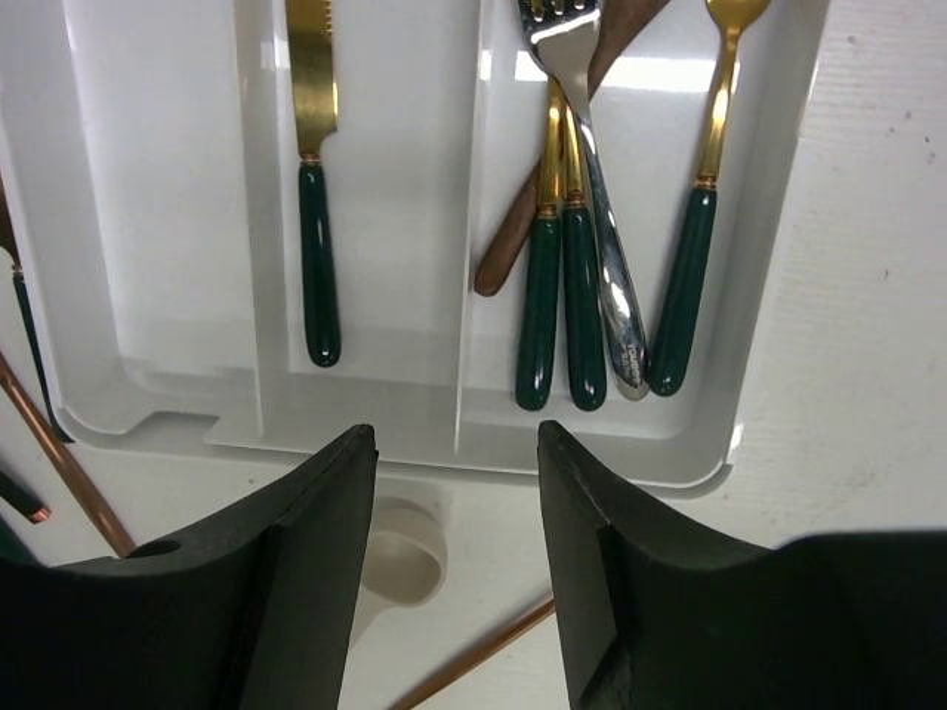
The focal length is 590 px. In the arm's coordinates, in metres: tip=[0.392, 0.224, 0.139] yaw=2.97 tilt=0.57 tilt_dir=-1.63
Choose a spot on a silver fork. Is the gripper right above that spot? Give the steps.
Silver fork: at (560, 28)
Spot straight below the gripper: (483, 331)
Error right in the image ≈ 0.030 m
Error up in the image ≈ 0.111 m
Image right, in the arm's axes = (cos(yaw), sin(yaw)) = (cos(2.97), sin(2.97)) = (-0.985, 0.171)
Image up, in the arm's axes = (-sin(yaw), cos(yaw)) = (-0.171, -0.985)
Move = error right × image right + error up × image up = 0.030 × (-0.985, 0.171) + 0.111 × (-0.171, -0.985) = (-0.049, -0.104) m
Target = tip + move = (0.392, 0.224) + (-0.049, -0.104) = (0.343, 0.120) m
Length of the move = √((-0.049)² + (-0.104)²) = 0.115 m
Lined up (within 0.02 m)? 0.115 ≥ 0.02, so no
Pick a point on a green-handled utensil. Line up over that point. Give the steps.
Green-handled utensil: at (317, 80)
Spot straight below the gripper: (483, 331)
Error right in the image ≈ -0.058 m
Error up in the image ≈ 0.097 m
Image right, in the arm's axes = (cos(yaw), sin(yaw)) = (cos(2.97), sin(2.97)) = (-0.985, 0.171)
Image up, in the arm's axes = (-sin(yaw), cos(yaw)) = (-0.171, -0.985)
Move = error right × image right + error up × image up = -0.058 × (-0.985, 0.171) + 0.097 × (-0.171, -0.985) = (0.041, -0.105) m
Target = tip + move = (0.392, 0.224) + (0.041, -0.105) = (0.433, 0.119) m
Length of the move = √(0.041² + (-0.105)²) = 0.113 m
Lined up to begin with (within 0.02 m)? 0.113 ≥ 0.02, so no
